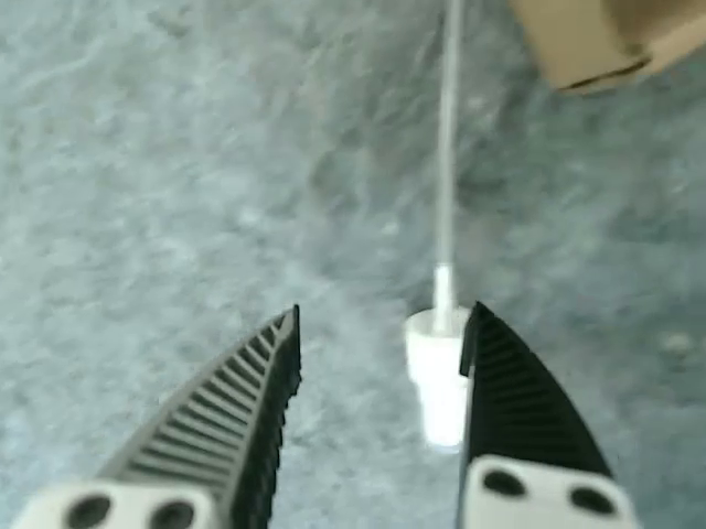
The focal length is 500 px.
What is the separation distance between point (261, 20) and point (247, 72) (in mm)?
14

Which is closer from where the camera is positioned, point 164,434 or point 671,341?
point 164,434

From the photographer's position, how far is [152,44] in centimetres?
14.5

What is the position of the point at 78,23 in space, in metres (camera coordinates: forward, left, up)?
(0.146, 0.080, 0.072)

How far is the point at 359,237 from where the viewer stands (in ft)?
0.505

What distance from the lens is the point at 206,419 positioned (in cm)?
9.2

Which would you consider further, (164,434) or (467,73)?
(467,73)

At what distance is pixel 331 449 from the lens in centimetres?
17.5

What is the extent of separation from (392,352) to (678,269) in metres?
0.088

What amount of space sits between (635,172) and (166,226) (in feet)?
0.464

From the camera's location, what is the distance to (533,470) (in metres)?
0.076

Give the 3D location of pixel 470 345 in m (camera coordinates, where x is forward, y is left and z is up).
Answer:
(0.115, -0.028, -0.018)

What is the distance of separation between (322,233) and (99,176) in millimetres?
73

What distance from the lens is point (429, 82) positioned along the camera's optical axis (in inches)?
5.50

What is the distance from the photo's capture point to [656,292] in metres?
0.149

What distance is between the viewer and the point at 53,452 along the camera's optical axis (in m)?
0.190

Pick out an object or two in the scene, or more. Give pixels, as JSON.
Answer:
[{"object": "box", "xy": [585, 38]}]
